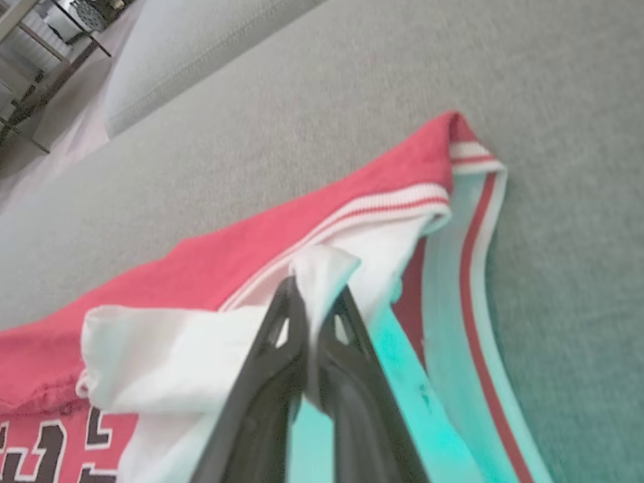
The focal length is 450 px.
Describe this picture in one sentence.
A dark gripper is pinching a piece of white fabric beside a red garment with striped trim, on a padded, fabric-covered surface.
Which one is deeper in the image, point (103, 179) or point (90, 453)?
The more distant is point (103, 179).
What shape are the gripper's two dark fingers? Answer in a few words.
Long, narrow and tapered
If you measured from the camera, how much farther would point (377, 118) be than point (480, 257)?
Depth difference is 6.5 centimeters.
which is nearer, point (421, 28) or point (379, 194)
Pretty sure it's point (379, 194).
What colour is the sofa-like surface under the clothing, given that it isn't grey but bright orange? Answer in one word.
Grey
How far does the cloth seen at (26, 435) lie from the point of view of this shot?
22.6 centimeters or so.
